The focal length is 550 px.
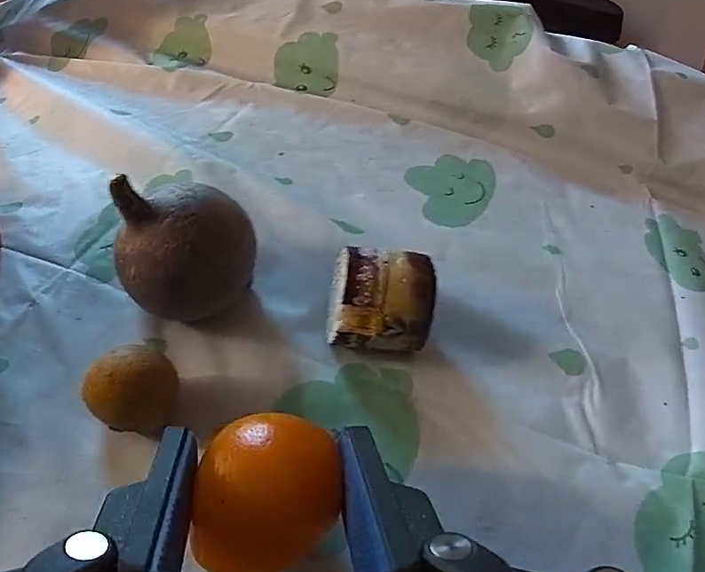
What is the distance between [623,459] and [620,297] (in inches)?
3.13

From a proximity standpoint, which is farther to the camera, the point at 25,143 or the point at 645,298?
the point at 25,143

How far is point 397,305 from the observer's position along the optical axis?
0.163 meters

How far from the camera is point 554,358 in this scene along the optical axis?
0.184 metres

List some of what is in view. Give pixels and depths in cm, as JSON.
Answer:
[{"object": "small cylinder jar", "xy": [381, 302], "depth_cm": 16.3}, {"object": "orange", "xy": [263, 492], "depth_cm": 10.0}, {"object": "small yellowish fruit", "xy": [130, 384], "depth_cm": 13.7}, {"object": "brown round fruit", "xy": [184, 251], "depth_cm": 15.8}]

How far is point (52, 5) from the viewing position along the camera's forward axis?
361 millimetres

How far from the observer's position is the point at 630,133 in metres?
0.282

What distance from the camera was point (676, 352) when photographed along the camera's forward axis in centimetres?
19.0

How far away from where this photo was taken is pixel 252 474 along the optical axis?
0.333 feet

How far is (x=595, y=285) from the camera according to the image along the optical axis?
21.5 centimetres

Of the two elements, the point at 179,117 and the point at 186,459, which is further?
the point at 179,117

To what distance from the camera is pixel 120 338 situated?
0.567ft

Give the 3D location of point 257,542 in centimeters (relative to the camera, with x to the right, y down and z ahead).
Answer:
(-1.8, 5.1, 9.9)

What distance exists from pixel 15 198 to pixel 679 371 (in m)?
0.306

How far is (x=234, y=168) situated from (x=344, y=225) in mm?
61

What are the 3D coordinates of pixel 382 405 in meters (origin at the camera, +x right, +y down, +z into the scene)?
(0.010, 0.037, 0.165)

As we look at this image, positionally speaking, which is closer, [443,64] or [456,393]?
[456,393]
